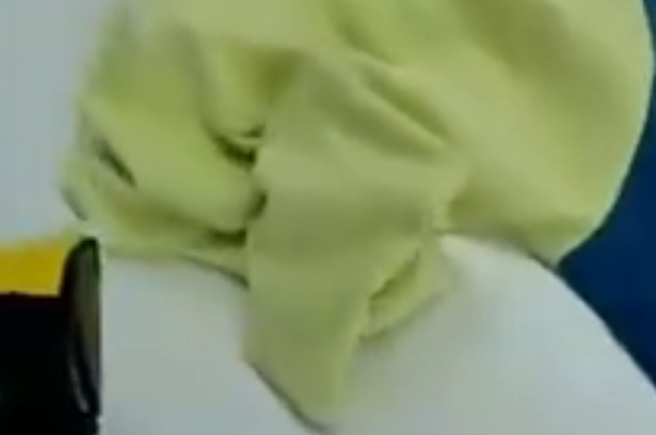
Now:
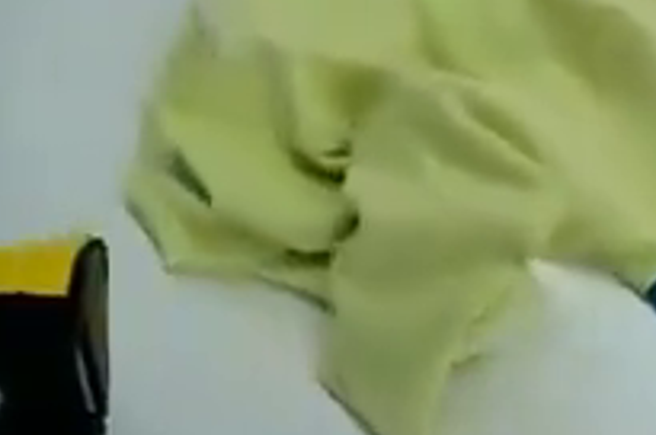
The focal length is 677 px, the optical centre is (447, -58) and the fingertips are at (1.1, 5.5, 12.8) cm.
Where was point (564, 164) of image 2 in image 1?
[473, 141]
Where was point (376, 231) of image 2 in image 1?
[283, 206]
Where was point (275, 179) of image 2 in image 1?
[196, 162]
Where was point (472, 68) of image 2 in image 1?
[387, 51]
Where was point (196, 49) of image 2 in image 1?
[123, 40]
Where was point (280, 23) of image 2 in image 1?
[201, 12]
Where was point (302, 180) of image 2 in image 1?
[221, 162]
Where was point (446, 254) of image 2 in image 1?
[351, 227]
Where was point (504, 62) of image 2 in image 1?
[420, 44]
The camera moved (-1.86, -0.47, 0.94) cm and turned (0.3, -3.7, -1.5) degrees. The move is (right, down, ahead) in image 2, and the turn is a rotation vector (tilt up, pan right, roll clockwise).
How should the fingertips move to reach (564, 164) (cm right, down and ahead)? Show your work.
Same point in image 1: (473, 141)
Lens distortion: too large to triangulate
Depth ~ 21.7 cm
Right of the camera ~ 4.0 cm
Down from the camera ~ 7.5 cm
From the fingertips = (right, down, depth) - fingertips = (4.0, 7.5, 21.7) - (1.1, 5.5, 12.8) = (2.9, 2.0, 8.9) cm
Between the fingers? no
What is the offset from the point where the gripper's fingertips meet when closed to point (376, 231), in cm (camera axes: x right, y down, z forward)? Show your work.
Same point in image 1: (283, 206)
Lens distortion: too large to triangulate
Depth ~ 19.8 cm
Right of the camera ~ -2.2 cm
Down from the camera ~ 9.1 cm
From the fingertips = (right, down, depth) - fingertips = (-2.2, 9.1, 19.8) - (1.1, 5.5, 12.8) = (-3.3, 3.6, 7.0) cm
Between the fingers? no
